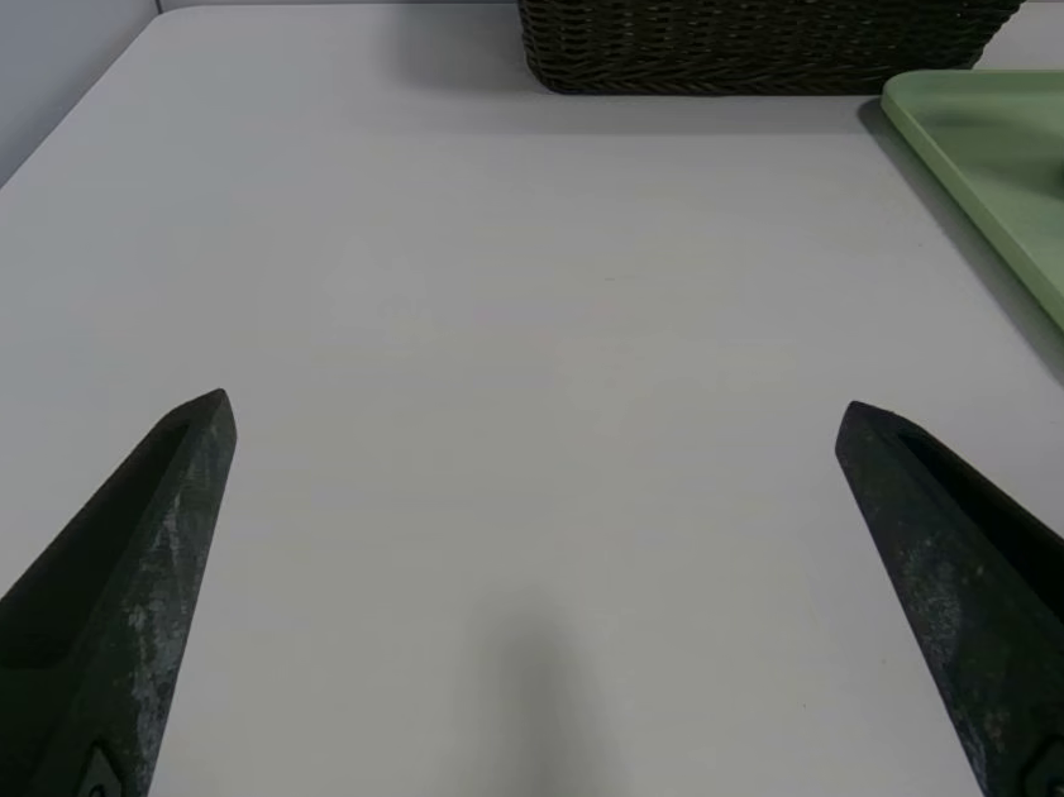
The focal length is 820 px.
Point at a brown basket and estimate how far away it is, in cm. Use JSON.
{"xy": [621, 38], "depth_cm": 40.8}
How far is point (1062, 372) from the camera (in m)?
0.27
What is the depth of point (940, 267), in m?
0.31
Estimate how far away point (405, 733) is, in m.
0.18
